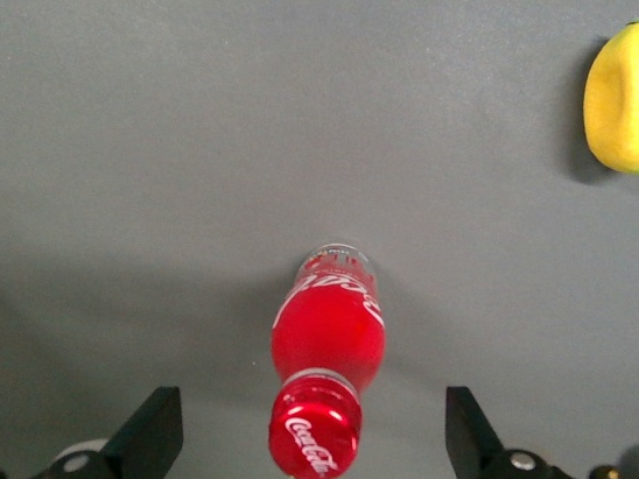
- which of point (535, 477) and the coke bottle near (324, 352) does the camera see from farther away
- the coke bottle near (324, 352)
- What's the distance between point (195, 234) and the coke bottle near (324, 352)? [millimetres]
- 177 mm
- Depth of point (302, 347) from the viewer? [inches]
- 6.4 in
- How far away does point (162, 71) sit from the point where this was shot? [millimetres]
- 290 mm
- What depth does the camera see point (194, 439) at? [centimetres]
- 33.4 cm
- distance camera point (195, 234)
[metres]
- 0.308 m
